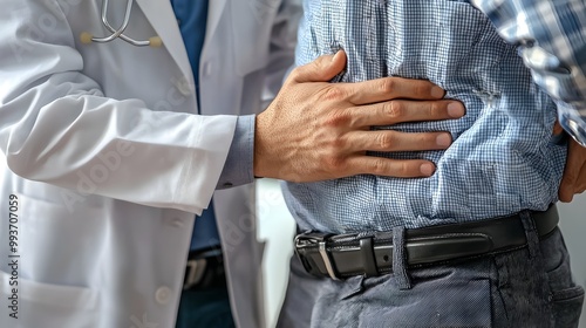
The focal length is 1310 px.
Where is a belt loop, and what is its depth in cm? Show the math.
Position in the image: (400, 259)
Opposite edges: (397, 226), (403, 289)
Size in the image = sqrt((403 - 397)^2 + (289 - 226)^2) = 63 px
Physical size: about 5.5 cm
Distance = focal length * physical size / size in the image = 1310 * 5.5 / 63 = 114.4 cm
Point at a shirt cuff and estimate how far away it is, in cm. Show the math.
Position in the image: (239, 155)
Opposite edges: (231, 186), (250, 115)
Size in the image = sqrt((250 - 231)^2 + (186 - 115)^2) = 73 px
Physical size: about 6.9 cm
Distance = focal length * physical size / size in the image = 1310 * 6.9 / 73 = 123.8 cm
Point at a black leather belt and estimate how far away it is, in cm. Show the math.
Position in the image: (417, 245)
Opposite edges: (300, 259), (556, 226)
Size in the image = sqrt((556 - 300)^2 + (259 - 226)^2) = 258 px
Physical size: about 22.5 cm
Distance = focal length * physical size / size in the image = 1310 * 22.5 / 258 = 114.2 cm
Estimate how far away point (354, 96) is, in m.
1.16
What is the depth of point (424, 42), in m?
1.10
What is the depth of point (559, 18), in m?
0.99
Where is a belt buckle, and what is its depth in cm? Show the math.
Position in the image: (320, 247)
Opposite edges: (304, 232), (338, 279)
Size in the image = sqrt((338 - 304)^2 + (279 - 232)^2) = 58 px
Physical size: about 5.4 cm
Distance = focal length * physical size / size in the image = 1310 * 5.4 / 58 = 122.0 cm
